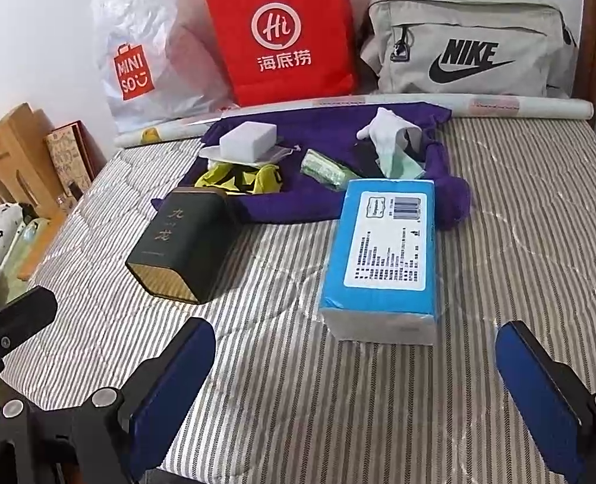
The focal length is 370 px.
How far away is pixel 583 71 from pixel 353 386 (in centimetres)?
75.2

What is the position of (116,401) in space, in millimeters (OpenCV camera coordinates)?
(-45, 39, 75)

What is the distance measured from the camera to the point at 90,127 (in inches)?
35.14

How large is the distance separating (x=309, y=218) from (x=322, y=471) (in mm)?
273

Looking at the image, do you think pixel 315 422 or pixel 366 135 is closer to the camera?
pixel 315 422

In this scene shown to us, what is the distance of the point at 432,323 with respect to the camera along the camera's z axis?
10.31 inches

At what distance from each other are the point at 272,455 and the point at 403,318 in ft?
0.513

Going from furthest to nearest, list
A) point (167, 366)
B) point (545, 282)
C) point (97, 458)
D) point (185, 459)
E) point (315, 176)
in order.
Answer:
1. point (315, 176)
2. point (545, 282)
3. point (185, 459)
4. point (167, 366)
5. point (97, 458)

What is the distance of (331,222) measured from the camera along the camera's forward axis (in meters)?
0.424

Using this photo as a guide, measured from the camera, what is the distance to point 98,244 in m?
0.502

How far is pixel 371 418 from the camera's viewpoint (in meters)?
0.268

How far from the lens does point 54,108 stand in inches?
33.74

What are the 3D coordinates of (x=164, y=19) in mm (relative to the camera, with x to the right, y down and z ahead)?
(-246, -372, 519)

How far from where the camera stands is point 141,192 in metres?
0.567

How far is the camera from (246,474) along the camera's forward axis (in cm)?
25.6

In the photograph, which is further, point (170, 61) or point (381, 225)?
point (170, 61)

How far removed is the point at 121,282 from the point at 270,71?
1.395 ft

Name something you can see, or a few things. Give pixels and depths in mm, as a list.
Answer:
- dark green tin [183, 242]: 361 mm
- grey Nike bag [468, 49]: 463 mm
- blue tissue pack [388, 251]: 298 mm
- red paper bag [284, 25]: 528 mm
- green packet [328, 168]: 401 mm
- white Miniso plastic bag [141, 49]: 540 mm
